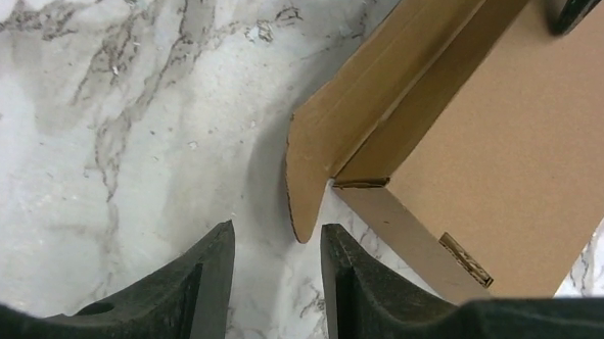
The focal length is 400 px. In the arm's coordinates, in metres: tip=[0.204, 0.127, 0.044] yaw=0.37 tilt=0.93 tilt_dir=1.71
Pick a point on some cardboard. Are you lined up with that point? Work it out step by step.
Cardboard: at (464, 132)
Where the gripper would land if lowered vertically: (255, 221)
Error right in the picture ≈ 0.070 m
Error up in the picture ≈ 0.036 m
Picture right, in the arm's axes = (cos(yaw), sin(yaw)) = (cos(0.37), sin(0.37)) = (0.932, 0.362)
Picture up, in the arm's axes = (-sin(yaw), cos(yaw)) = (-0.362, 0.932)
Move = error right × picture right + error up × picture up = 0.070 × (0.932, 0.362) + 0.036 × (-0.362, 0.932) = (0.052, 0.059) m
Target = tip + move = (0.204, 0.127) + (0.052, 0.059) = (0.256, 0.186) m
Length of the move = √(0.052² + 0.059²) = 0.079 m
Lined up (within 0.02 m)? 0.079 ≥ 0.02, so no
